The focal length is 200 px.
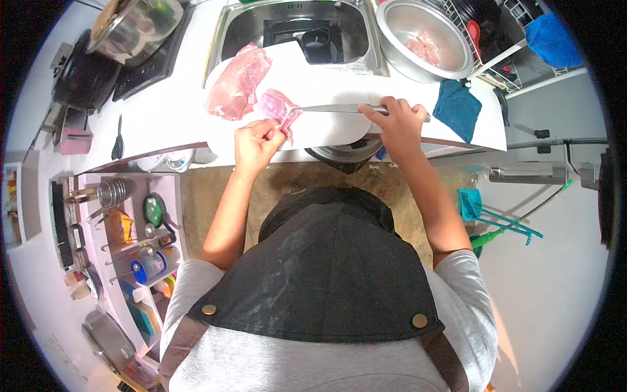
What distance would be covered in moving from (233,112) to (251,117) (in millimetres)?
42

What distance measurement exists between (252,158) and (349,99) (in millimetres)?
237

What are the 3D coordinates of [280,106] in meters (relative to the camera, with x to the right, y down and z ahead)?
(-0.054, -0.183, 0.370)

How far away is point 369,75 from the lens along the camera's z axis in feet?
1.243

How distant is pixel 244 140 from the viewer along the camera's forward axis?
0.989 ft

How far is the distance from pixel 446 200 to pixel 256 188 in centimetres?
127.1

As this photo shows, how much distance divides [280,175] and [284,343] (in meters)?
1.255

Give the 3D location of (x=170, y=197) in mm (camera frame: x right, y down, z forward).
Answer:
(-1019, -3, 1238)

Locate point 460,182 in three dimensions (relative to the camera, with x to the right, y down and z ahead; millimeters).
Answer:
(1163, -121, 1197)

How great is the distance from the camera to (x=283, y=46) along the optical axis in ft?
1.216

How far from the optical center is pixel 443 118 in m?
0.362

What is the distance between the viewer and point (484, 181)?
3.551ft

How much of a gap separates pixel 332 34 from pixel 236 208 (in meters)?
0.574

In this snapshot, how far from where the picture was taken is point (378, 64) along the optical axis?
1.237ft

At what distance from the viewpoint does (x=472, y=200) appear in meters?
1.137

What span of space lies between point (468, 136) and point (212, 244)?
61.2 cm

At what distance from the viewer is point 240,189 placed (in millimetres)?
322

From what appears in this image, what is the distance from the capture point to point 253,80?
365mm
